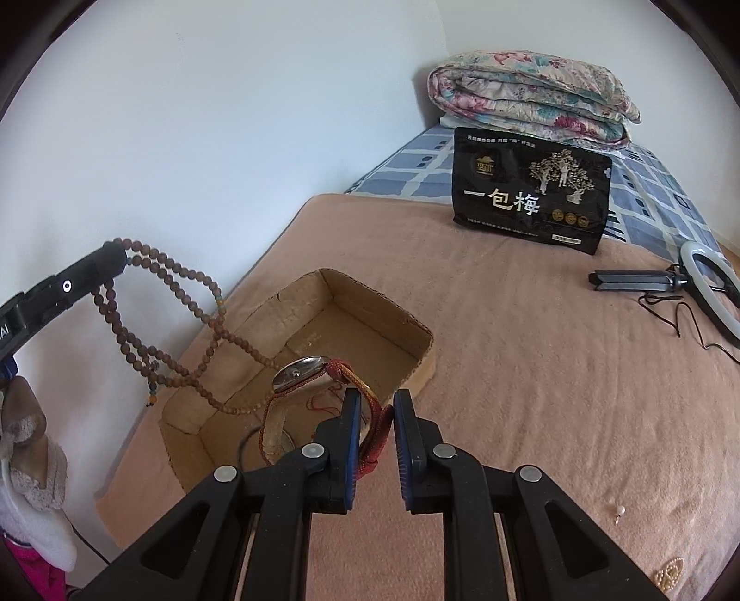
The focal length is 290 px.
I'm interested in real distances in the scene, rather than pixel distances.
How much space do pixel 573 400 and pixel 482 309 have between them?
0.14 m

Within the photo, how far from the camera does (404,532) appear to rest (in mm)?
187

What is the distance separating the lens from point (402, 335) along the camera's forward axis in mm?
275

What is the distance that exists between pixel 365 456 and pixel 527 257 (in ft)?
1.16

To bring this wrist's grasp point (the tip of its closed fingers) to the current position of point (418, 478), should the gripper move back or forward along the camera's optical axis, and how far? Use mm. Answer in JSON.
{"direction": "back", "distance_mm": 58}

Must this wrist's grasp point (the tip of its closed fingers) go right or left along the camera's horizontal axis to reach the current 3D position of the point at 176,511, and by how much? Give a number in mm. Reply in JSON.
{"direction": "left", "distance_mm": 51}

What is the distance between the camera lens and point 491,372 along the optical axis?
262 millimetres

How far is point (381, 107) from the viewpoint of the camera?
2.072 ft

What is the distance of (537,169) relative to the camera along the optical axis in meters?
0.30

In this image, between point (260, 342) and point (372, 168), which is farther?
point (372, 168)

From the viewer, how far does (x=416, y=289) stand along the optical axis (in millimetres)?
350

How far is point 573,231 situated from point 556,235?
0.094 feet

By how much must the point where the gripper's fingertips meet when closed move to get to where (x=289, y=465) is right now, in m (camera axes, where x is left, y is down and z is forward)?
(0.024, 0.004, -0.058)

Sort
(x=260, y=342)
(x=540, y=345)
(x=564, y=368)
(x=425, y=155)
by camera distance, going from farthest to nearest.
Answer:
(x=425, y=155), (x=260, y=342), (x=540, y=345), (x=564, y=368)

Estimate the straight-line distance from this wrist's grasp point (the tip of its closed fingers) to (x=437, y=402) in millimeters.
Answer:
147

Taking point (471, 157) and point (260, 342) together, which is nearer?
point (260, 342)

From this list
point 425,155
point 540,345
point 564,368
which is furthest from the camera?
point 425,155

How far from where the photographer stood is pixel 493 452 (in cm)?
21.4

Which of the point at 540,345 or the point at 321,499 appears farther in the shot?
the point at 540,345

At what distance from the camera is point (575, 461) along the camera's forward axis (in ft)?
0.60

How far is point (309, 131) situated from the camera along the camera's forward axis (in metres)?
0.47

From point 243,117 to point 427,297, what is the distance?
1.357 ft

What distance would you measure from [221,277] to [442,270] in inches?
13.67

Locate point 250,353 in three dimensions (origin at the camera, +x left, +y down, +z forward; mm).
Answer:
(137, 37, 301)

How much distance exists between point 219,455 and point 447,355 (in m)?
0.27

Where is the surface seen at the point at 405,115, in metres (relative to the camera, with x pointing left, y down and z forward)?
(-0.109, -0.660, 0.738)

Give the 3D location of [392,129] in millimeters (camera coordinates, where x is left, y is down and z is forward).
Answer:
(-61, -568, 706)
